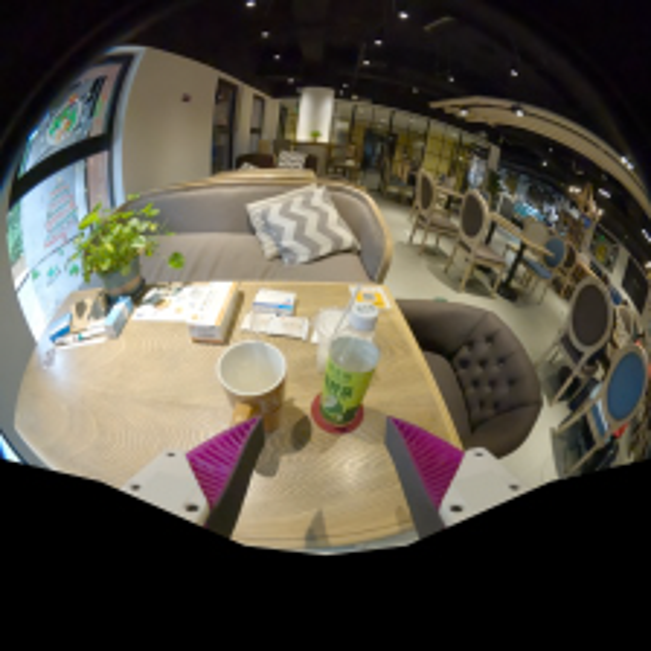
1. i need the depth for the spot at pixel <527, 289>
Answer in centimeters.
265.5
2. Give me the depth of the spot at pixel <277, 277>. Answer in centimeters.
112.9
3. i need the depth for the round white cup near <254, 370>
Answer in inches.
13.9
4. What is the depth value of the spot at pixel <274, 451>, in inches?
13.7
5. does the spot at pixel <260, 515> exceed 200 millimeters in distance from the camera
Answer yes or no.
Yes
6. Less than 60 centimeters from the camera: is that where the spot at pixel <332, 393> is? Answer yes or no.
Yes
